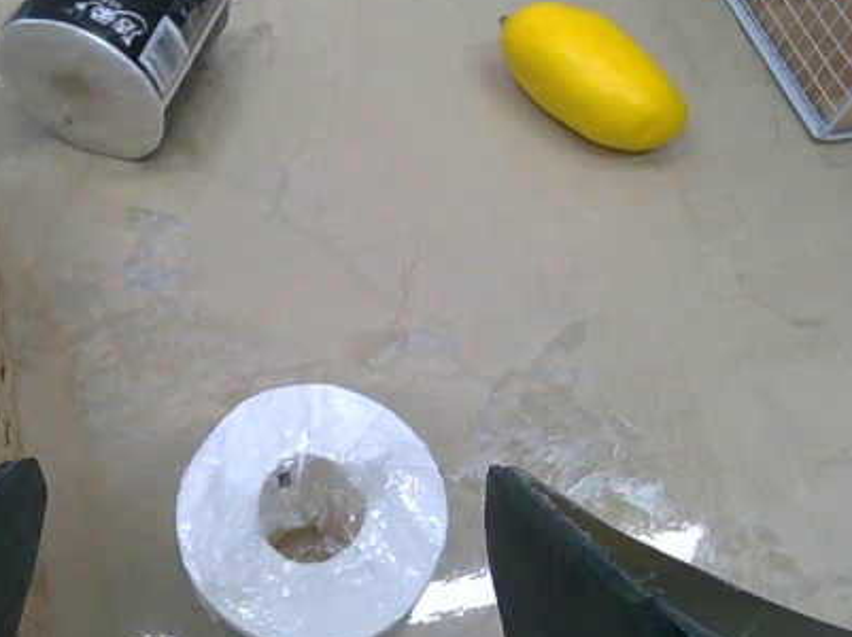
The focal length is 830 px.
Prompt: Drawing a vertical line through the roll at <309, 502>, how many of the yellow fruit at <574, 60> and the roll lie strictly to its right in the picture: one or none?
Response: One.

Prompt: Tap the roll on its side farthest from the yellow fruit at <574, 60>. Does it scoot right or left as the camera sees it?
Response: Right.

Prompt: Would the yellow fruit at <574, 60> need a longer hook than the roll to pull it in to the camera?
Response: Yes.

Prompt: If the photo is trimmed a little at a time from the bottom, which of the yellow fruit at <574, 60> or the roll gets cut off first?
Response: The roll.

Prompt: With depth measured from the camera, does `depth(the yellow fruit at <574, 60>) < depth(the roll)` hold?
Response: No.

